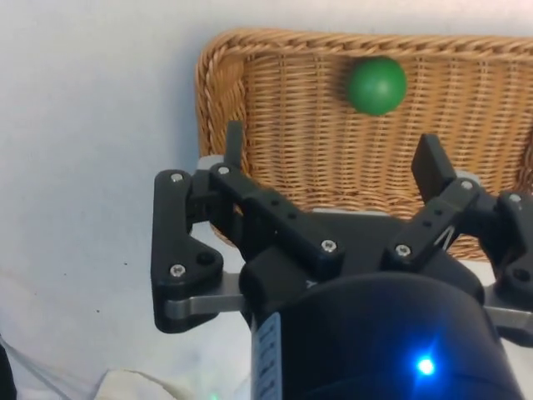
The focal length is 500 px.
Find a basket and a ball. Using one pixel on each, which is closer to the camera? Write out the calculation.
Basket: at (328, 154), depth ≈ 43.6 cm
Ball: at (378, 81), depth ≈ 35.7 cm
Comparison: 35.7 < 43.6
Closer: ball
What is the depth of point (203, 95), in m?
0.35
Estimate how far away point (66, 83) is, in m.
0.42
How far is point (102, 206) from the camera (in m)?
0.49
